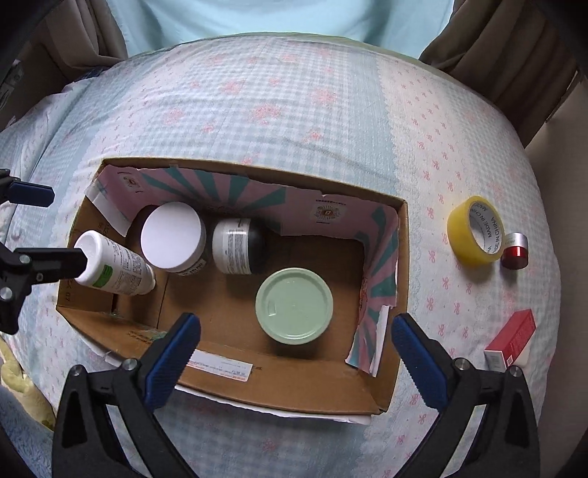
Input: How much is the distance from the pale green jar located at <294, 305> to the yellow tape roll located at <475, 229> (cm)? Leave out the unit.
Output: 30.4
Input: Pixel <210, 131> — depth (cm)? Leave out the unit.
Output: 29.5
Input: How far into the scene is the pale green jar located at <294, 305>, counting from the camera (cm)? Leave out the unit.
Output: 19.9
Input: I want the depth gap: how far behind pixel <317, 189> is the yellow tape roll located at <475, 229> (cm)? Leave out the unit.
Output: 9.5
Input: Would pixel <412, 122> be farther from the viewpoint than the white-lidded jar located at <173, 235>?
Output: yep
Input: Please tell me the depth of the black-lidded jar located at <238, 246> as seen from the camera. (Unit: cm) Leave out the unit.
Output: 20.0
Input: What distance is pixel <441, 361> from the camera at (cm)? Leave out the unit.
Output: 6.5
